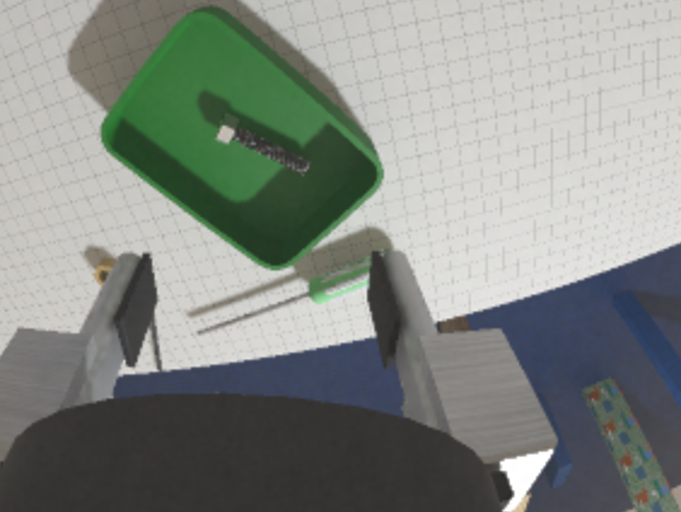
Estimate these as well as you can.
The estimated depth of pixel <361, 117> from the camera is 221 millimetres.
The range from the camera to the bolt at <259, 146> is 212 millimetres.
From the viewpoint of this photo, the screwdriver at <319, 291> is 263 millimetres away.
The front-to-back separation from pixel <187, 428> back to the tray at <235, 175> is 186 millimetres.
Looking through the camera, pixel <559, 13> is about 198 millimetres away.
